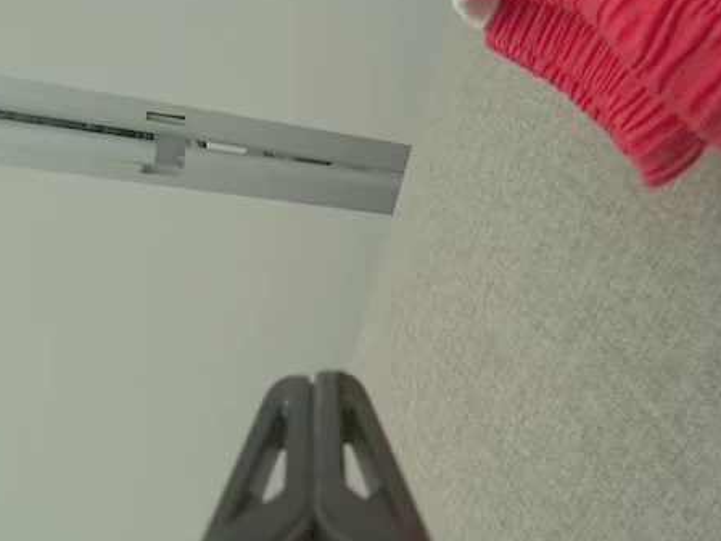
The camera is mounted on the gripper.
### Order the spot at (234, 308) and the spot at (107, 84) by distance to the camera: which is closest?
the spot at (107, 84)

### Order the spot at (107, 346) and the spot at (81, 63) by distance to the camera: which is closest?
the spot at (81, 63)

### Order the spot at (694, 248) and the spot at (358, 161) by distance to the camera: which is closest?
the spot at (694, 248)

